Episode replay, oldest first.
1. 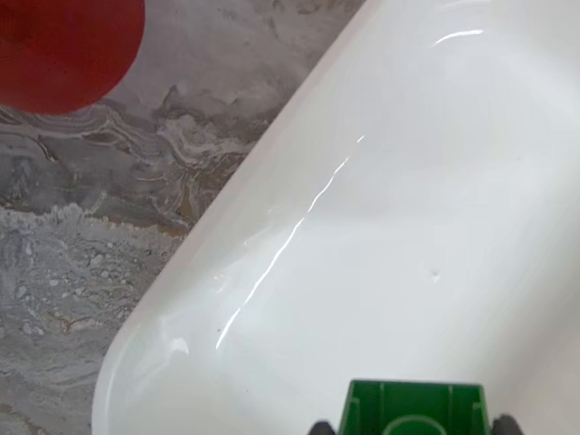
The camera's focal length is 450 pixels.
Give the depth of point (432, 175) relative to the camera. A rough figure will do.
20 cm
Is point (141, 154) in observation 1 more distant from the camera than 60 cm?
No
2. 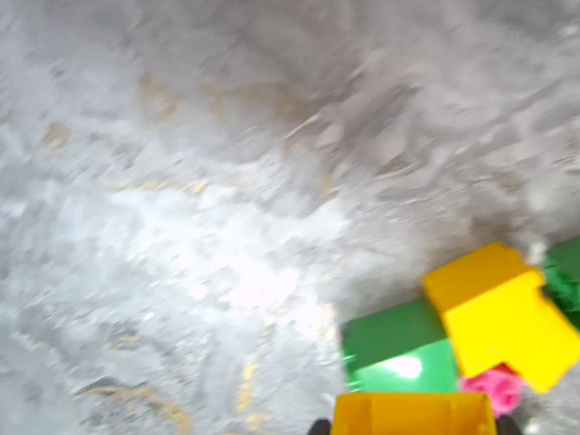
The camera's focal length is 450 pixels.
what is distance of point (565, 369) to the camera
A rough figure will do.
19 cm
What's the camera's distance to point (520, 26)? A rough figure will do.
16 cm
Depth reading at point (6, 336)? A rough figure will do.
20 cm
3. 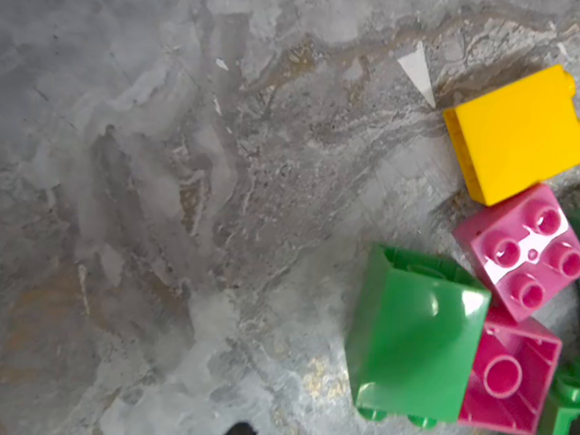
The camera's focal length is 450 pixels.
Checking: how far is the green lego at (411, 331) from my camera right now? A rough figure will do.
12 cm
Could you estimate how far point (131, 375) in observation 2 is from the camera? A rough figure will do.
20 cm
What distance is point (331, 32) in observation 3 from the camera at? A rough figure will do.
14 cm
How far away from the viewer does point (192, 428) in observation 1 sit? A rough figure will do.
22 cm
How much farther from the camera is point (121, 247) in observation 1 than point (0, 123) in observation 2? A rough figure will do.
7 cm
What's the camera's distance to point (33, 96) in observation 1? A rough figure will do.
23 cm
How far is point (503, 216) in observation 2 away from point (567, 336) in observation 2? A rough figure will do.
6 cm
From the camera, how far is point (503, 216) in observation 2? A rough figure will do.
18 cm
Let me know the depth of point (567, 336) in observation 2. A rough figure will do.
19 cm
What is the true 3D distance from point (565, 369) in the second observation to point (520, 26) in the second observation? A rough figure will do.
15 cm
